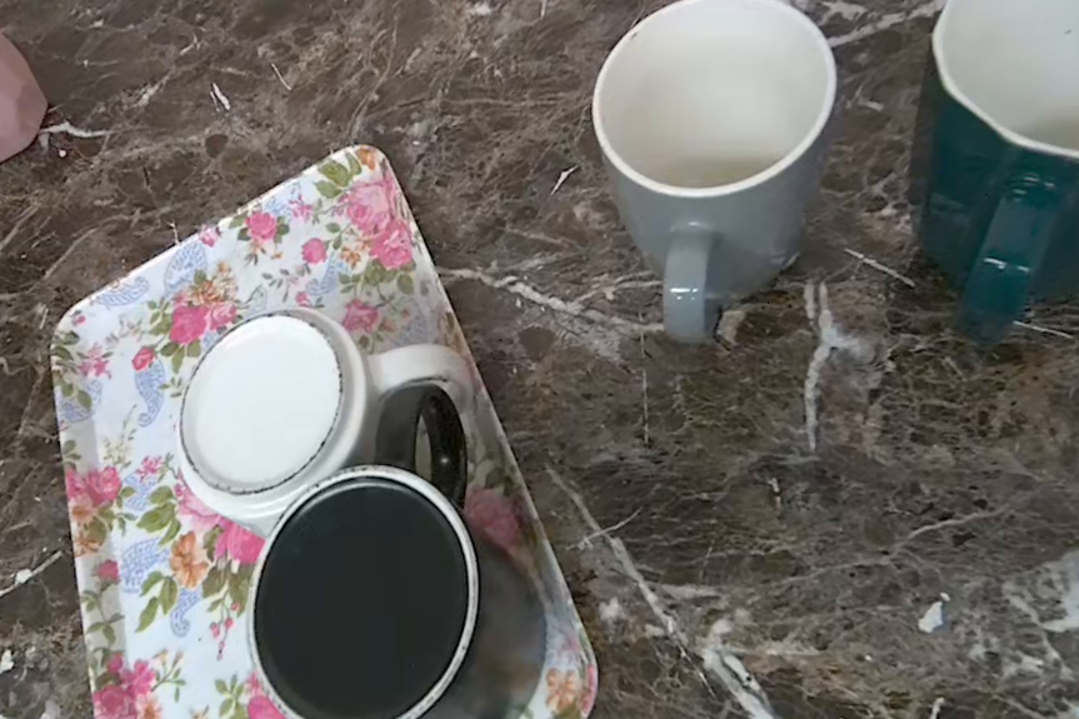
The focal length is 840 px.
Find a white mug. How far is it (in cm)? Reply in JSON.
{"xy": [281, 403], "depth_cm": 31.8}
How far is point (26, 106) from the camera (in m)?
0.549
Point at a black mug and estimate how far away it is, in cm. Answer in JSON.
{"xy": [389, 610], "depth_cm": 25.9}
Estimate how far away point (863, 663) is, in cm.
29.8
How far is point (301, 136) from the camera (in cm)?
48.9
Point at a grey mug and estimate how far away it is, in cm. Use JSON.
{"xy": [714, 90], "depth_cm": 31.1}
